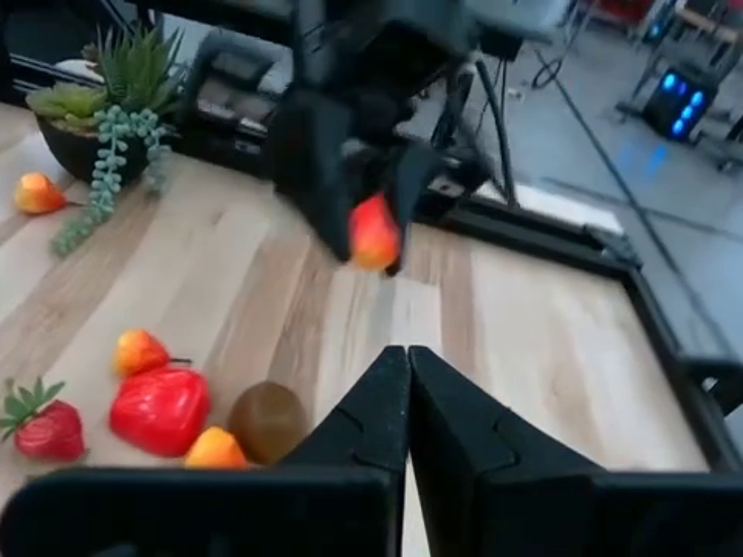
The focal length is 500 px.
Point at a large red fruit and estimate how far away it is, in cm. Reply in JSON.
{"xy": [161, 407], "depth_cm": 29.3}
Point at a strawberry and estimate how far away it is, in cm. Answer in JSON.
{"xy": [41, 420], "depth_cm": 26.3}
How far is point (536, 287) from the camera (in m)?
0.535
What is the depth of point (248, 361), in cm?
36.2
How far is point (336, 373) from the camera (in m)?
0.376
